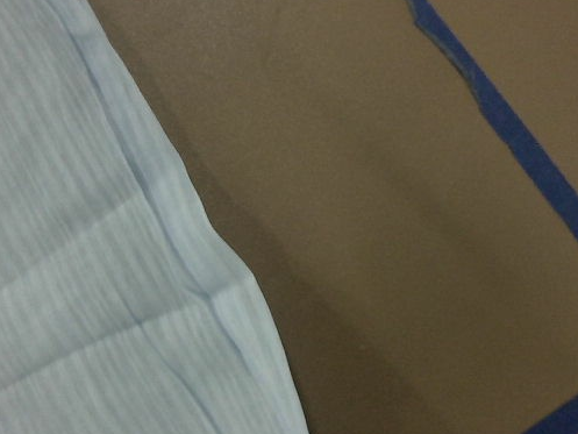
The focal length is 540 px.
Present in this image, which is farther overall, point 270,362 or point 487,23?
point 487,23

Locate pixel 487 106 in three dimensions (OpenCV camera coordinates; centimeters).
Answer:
(7.1, -4.0, 19.6)

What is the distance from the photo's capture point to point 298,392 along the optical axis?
0.18 metres

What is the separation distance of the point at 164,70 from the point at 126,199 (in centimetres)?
5.1

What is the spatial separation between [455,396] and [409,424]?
0.058ft

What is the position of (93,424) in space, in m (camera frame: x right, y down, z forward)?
(-0.067, 0.071, 0.180)

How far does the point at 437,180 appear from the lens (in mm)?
192

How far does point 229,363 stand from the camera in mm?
182

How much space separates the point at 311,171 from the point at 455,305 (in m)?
0.07

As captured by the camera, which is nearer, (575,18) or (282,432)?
(282,432)

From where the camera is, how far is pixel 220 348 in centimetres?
18.3

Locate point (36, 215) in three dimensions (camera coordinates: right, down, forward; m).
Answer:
(-0.092, 0.000, 0.194)

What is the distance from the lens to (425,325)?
0.604 ft

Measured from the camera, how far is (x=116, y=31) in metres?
0.21

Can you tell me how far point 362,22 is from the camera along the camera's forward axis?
20.3 cm

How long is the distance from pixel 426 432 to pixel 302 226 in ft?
0.26

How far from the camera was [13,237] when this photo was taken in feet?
0.63

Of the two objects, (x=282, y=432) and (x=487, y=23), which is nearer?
(x=282, y=432)

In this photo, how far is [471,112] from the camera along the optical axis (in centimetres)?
19.6

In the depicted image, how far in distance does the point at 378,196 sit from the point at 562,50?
8.6cm

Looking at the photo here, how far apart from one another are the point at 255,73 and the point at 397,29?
0.181 feet
